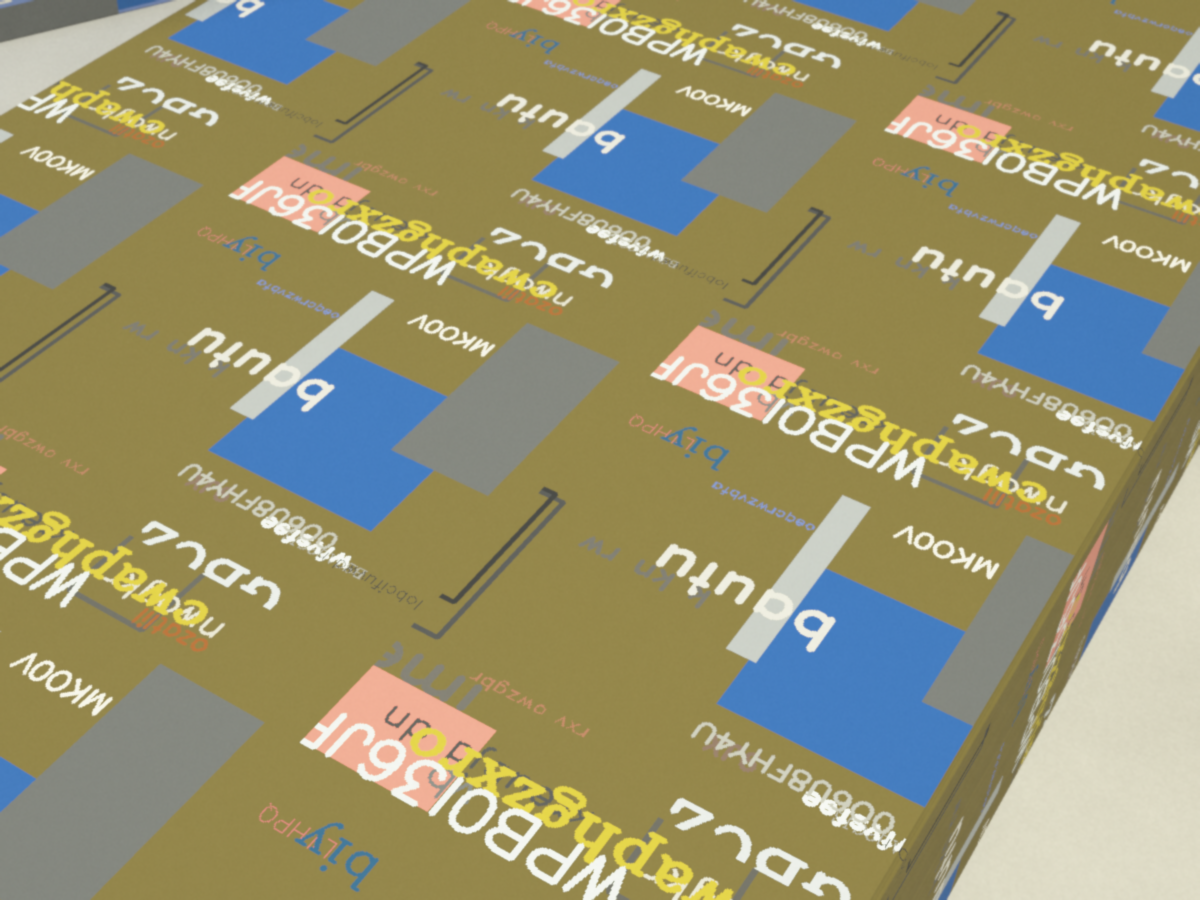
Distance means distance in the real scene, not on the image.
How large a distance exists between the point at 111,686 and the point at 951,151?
0.534 ft

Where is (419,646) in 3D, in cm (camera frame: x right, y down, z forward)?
(-2.1, 2.3, 20.5)

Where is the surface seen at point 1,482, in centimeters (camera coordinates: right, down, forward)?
(-7.6, 0.4, 22.3)

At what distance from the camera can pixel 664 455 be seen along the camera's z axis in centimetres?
23.1

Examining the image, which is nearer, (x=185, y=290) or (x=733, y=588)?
(x=733, y=588)

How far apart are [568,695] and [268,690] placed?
0.113ft

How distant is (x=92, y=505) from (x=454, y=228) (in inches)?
2.94

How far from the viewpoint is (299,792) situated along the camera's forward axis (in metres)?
0.19

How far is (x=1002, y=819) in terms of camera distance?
252 mm

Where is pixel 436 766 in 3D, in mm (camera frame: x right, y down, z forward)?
(-18, 35, 192)

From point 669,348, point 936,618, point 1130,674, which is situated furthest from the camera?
point 1130,674

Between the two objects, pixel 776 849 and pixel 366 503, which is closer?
pixel 776 849

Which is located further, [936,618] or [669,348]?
[669,348]

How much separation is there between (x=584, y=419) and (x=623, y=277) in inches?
1.27

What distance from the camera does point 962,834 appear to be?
8.89 inches

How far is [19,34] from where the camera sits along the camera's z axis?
401 millimetres

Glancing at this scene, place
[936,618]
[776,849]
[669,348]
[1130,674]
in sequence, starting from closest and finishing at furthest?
[776,849] < [936,618] < [669,348] < [1130,674]

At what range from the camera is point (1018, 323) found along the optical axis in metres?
0.25

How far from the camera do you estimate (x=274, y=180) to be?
274mm

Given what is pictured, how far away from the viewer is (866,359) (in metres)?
0.25

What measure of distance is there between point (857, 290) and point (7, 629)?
128 mm

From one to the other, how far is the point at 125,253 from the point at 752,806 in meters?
0.13

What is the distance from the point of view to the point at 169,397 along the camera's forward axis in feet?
0.77
